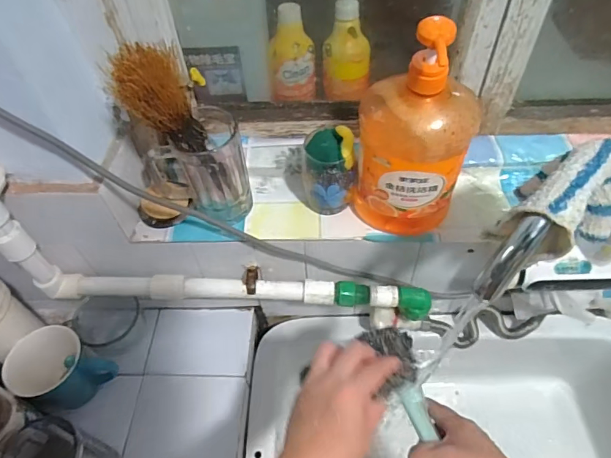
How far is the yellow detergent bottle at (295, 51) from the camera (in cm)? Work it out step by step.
Opposite edges: (289, 2), (294, 102)
True size: about 13.8 cm
Size in pixels = sqrt((294 - 289)^2 + (102 - 2)^2) = 100 px
Focal length: about 450 px
Distance from the camera = focal length * true size / size in pixels = 450 * 13.8 / 100 = 62.1 cm
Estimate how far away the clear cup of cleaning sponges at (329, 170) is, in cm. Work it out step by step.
Opposite edges: (328, 127), (328, 215)
True size: about 11.0 cm
Size in pixels = 215 - 127 = 88 px
Distance from the camera = focal length * true size / size in pixels = 450 * 11.0 / 88 = 56.2 cm
